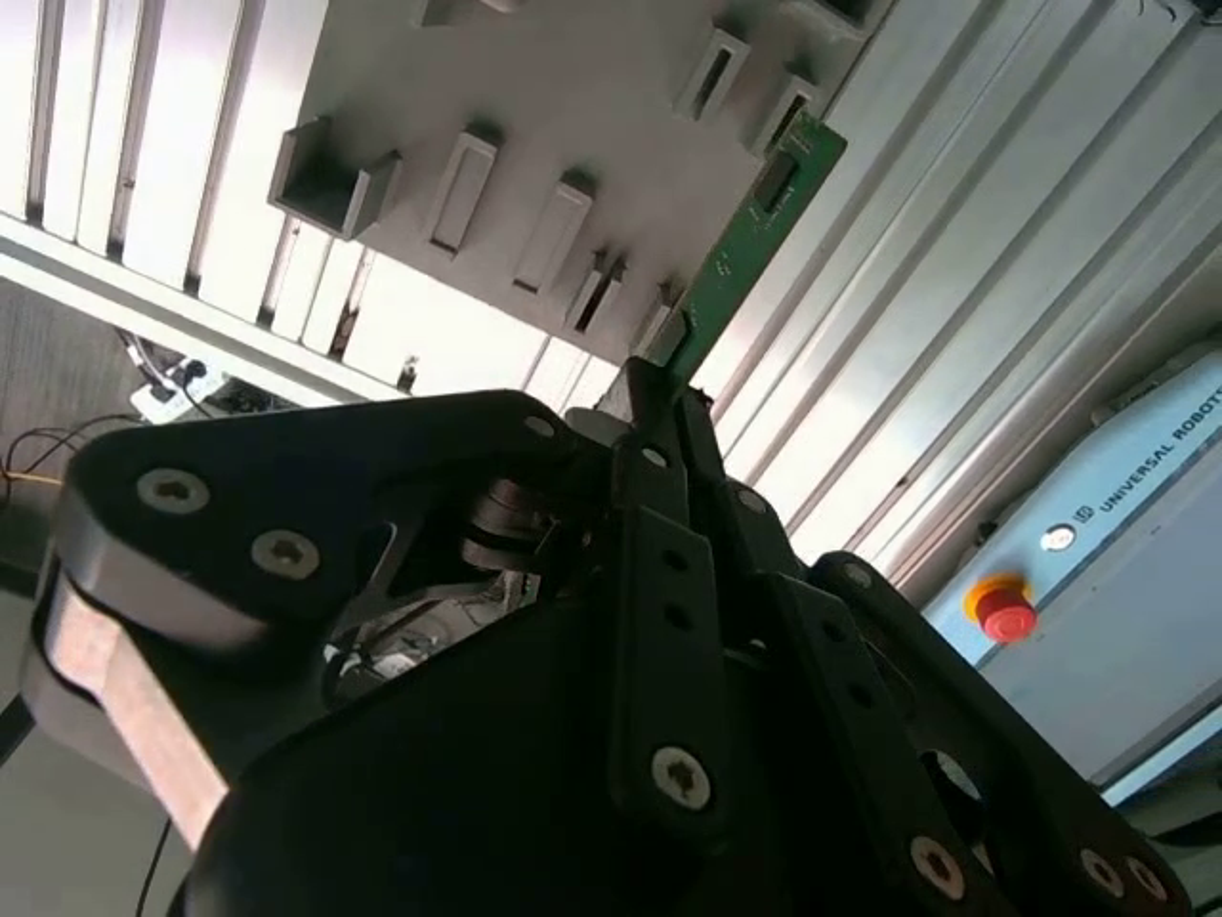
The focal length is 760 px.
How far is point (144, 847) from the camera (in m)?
1.483
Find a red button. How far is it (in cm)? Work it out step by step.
Location: (1003, 612)
Edge pixels: (989, 591), (1021, 638)
Apparent size = √((1021 - 989)² + (638 - 591)²) = 57 px
Physical size ≈ 3.1 cm
Depth = focal length · physical size / apparent size = 760 · 3.1 / 57 = 41.3 cm
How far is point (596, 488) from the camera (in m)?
0.121
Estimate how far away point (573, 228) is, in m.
0.349
